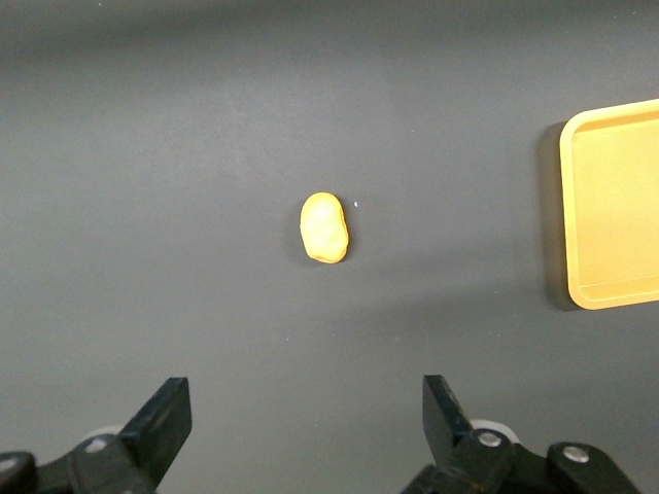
> dist point (x=476, y=385) to point (x=222, y=365)? Report lengths in centimetres.
Roughly 38.1 centimetres.
> Tell me the distance from the viewpoint to point (x=597, y=256). Report lengths in centimetres.
Roughly 55.0 centimetres.
> camera to point (x=111, y=332) distance pls
Report lengths in centimetres.
Roughly 59.0 centimetres.
> What's the camera depth reading for point (x=250, y=216)? Report lengths in centimetres.
Roughly 55.7 centimetres.
> How far away does point (x=476, y=385) sit from the point where this was shot? Report lengths in centimetres.
Roughly 59.5 centimetres.
> Find the difference in distance from the camera, point (x=222, y=365) versus point (x=25, y=455). Report lengths in centimetres.
Roughly 49.5 centimetres.
> Is point (x=535, y=358) less than 100 centimetres out from the lens? Answer yes or no.
Yes.
> Q: distance between point (x=535, y=358) and point (x=111, y=332)? Report lengths in centimetres.
Roughly 63.0 centimetres.
